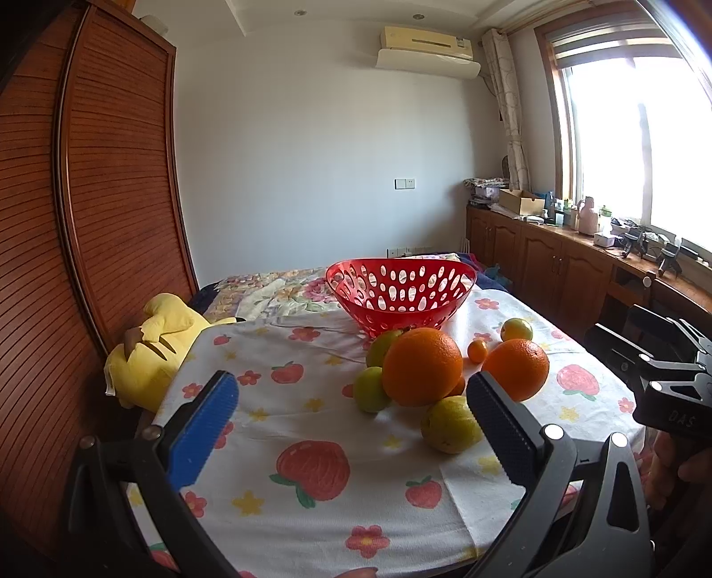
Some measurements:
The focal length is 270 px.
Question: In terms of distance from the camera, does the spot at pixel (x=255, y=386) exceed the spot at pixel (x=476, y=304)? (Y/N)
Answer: N

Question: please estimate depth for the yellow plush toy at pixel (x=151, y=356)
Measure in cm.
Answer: ~49.3 cm

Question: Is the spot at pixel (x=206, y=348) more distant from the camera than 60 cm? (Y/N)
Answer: N

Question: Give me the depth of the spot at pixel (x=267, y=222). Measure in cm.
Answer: ~209.3 cm

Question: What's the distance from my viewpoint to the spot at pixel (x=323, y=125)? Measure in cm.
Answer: ~182.0 cm

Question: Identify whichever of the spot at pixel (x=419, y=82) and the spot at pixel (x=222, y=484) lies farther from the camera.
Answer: the spot at pixel (x=419, y=82)

